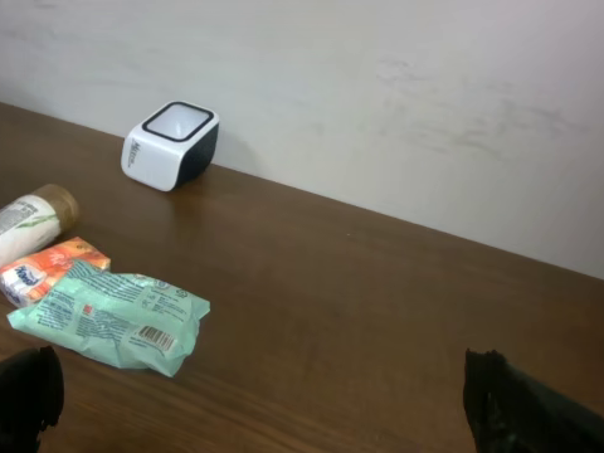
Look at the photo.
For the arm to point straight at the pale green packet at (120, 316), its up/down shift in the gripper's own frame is 11 cm down.
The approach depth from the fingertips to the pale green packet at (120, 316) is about 16 cm.
